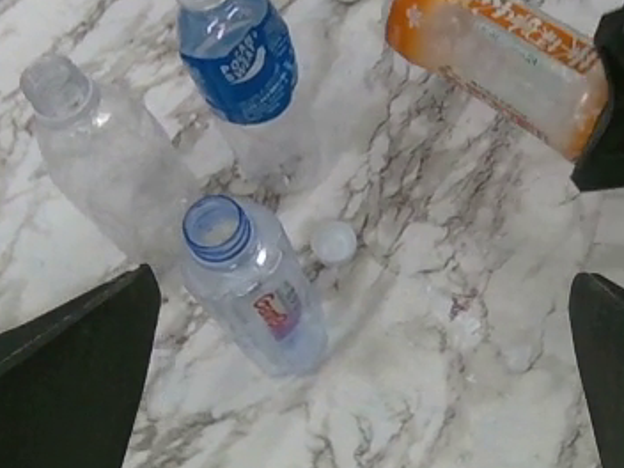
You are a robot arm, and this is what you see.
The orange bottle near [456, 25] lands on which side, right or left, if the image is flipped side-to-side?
left

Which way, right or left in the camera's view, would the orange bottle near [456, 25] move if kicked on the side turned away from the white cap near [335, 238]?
left

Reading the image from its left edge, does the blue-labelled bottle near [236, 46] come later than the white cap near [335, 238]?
no

